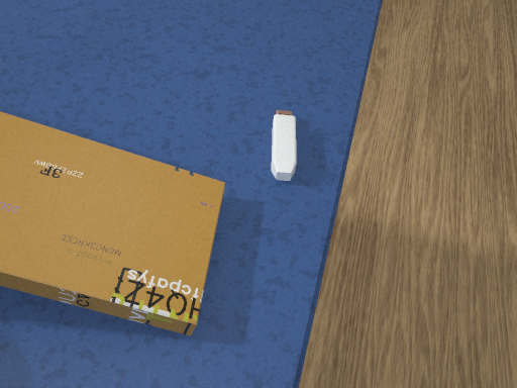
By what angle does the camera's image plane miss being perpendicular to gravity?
43 deg
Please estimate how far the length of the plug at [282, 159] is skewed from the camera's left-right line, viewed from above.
88 deg
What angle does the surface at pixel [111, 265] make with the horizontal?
14 deg
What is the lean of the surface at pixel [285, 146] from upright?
90 deg
